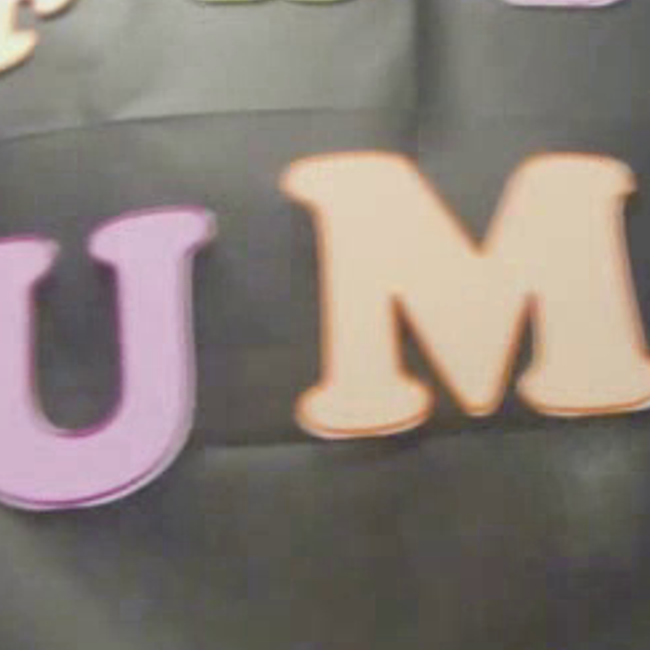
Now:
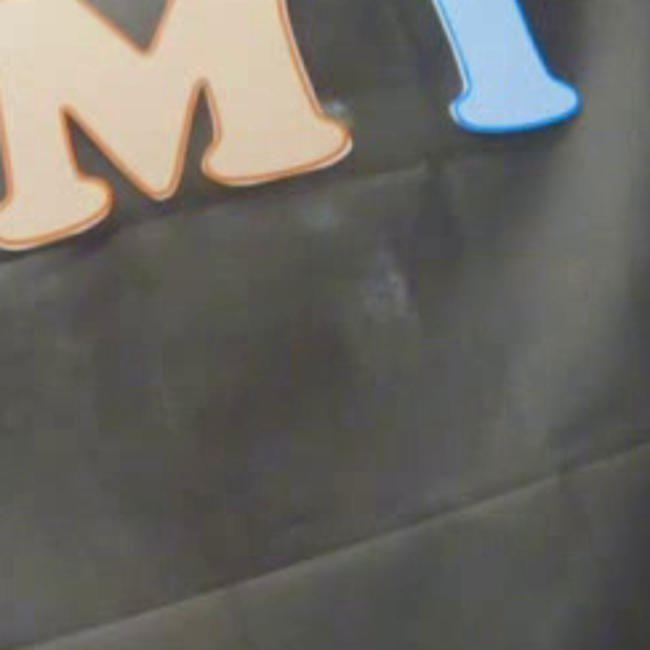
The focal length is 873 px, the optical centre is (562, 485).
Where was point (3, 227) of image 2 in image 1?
[316, 411]
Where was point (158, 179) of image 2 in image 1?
[478, 394]
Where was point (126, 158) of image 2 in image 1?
[449, 364]
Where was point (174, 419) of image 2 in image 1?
[447, 632]
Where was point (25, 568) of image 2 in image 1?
out of view
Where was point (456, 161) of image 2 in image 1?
out of view
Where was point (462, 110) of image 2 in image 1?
out of view
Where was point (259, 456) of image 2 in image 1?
out of view
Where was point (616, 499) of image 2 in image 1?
out of view
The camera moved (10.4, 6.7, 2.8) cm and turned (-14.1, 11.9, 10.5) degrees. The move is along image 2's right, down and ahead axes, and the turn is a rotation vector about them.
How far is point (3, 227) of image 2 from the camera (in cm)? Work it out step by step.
Same point in image 1: (316, 411)
Lens distortion: too large to triangulate
Depth: about 69.2 cm
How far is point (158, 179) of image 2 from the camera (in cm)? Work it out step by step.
Same point in image 1: (478, 394)
Lens distortion: too large to triangulate
Depth: about 75.5 cm
